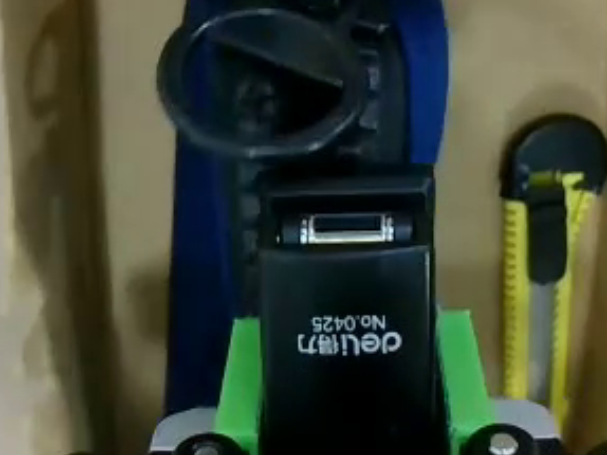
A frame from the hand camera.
[request] Please report the distance between the lens and the black stapler at [345, 297].
[reply] about 4.5 inches
[request] Please report the distance between the lens and the navy pouch at [419, 56].
[reply] about 6.5 inches
[request] Please report the distance between the lens and the yellow knife at [538, 267].
[reply] about 10.2 inches
[request] Please report the distance between the lens and the spot at [544, 199].
[reply] about 10.0 inches
[request] Please report the distance between the lens and the spot at [409, 324].
[reply] about 4.5 inches
[request] Please report the distance between the lens and the spot at [37, 214].
[reply] about 7.5 inches
[request] I'd like the distance from the camera to the spot at [271, 337].
[reply] about 4.6 inches
[request] distance from camera to the spot at [138, 147]?
[reply] about 10.0 inches
